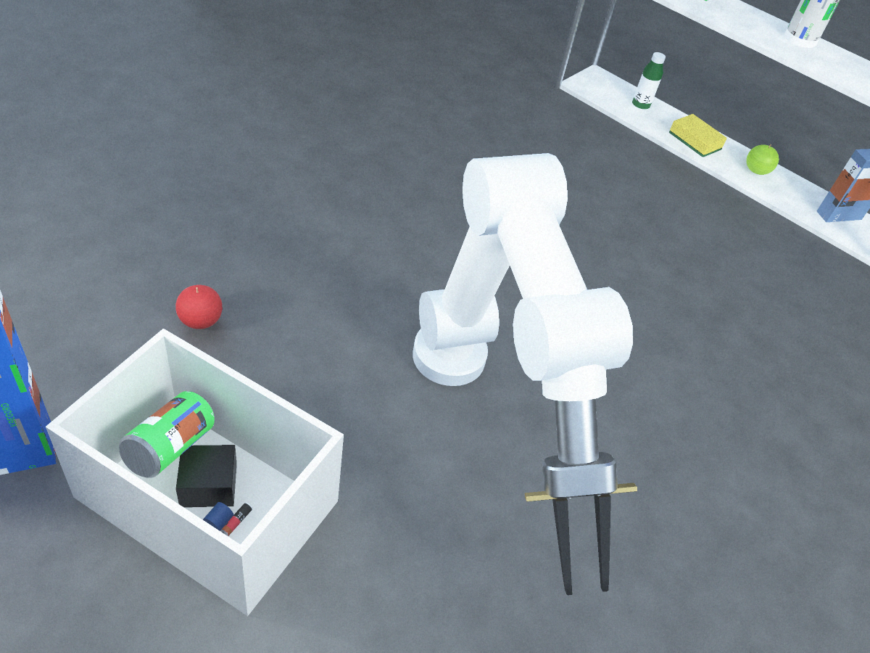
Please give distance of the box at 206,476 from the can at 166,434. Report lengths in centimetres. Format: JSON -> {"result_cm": 8.7}
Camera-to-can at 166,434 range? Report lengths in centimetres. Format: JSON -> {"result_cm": 102.4}
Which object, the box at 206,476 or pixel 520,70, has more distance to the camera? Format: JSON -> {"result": "pixel 520,70"}
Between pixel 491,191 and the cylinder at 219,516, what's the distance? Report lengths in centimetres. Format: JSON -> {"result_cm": 55.8}
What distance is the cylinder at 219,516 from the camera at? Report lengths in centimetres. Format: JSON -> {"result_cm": 105.1}
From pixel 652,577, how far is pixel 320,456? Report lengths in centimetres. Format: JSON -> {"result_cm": 51.1}
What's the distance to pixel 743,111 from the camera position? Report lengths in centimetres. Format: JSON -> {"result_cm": 203.7}
